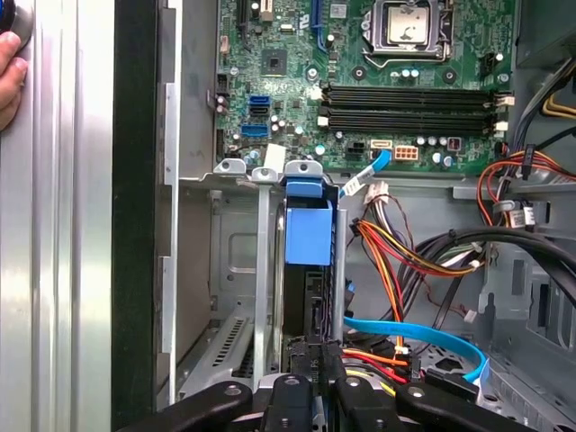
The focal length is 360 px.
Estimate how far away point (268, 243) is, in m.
0.171
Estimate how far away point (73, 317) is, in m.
0.337
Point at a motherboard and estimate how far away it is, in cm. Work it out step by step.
Pixel: (338, 81)
Edge pixels: (217, 81), (510, 87)
Span in pixels = √((510 − 217)² + (87 − 81)²) = 293 px
Physical span ≈ 24.5 cm
Distance from the camera = focal length × physical span / span in pixels = 360 × 24.5 / 293 = 30.1 cm
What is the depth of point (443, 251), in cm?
26.6
